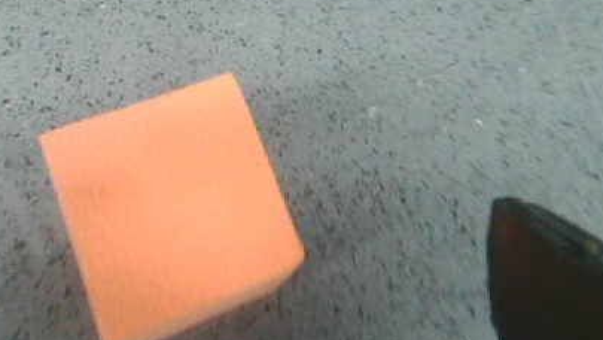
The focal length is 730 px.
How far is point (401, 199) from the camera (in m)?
0.274
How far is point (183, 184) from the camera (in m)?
0.201
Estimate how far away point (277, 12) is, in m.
0.300
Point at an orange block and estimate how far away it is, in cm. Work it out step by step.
Pixel: (182, 231)
Endpoints: (138, 103), (209, 316)
Span in the image = √((209 - 138)² + (316 - 103)²) = 225 px
Real span ≈ 6.1 cm
Distance = focal length · real span / span in the image = 730 · 6.1 / 225 = 19.8 cm
